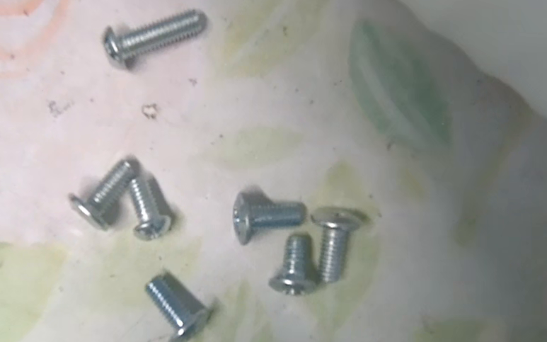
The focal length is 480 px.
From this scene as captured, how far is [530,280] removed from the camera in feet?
0.410

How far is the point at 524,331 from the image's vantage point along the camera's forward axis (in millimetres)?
124

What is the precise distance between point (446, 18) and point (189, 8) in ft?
0.203

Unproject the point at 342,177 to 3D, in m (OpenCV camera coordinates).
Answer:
(0.017, 0.002, 0.122)

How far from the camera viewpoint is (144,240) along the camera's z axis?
0.115 metres

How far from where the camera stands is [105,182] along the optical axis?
4.45 inches

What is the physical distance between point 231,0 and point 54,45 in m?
0.046

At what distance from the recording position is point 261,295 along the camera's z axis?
0.389 feet

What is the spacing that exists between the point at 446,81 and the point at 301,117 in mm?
37

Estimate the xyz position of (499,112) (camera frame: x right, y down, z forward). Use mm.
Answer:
(56, -13, 126)

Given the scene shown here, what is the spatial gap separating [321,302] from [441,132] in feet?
0.163

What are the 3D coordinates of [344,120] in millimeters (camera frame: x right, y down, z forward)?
(17, -11, 123)

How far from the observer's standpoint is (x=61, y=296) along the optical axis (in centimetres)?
11.4

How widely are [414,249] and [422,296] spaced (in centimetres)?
1.1

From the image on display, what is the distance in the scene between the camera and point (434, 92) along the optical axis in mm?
125

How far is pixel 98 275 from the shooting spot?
115 millimetres

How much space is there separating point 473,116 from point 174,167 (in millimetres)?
76

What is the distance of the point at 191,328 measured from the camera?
11.0cm
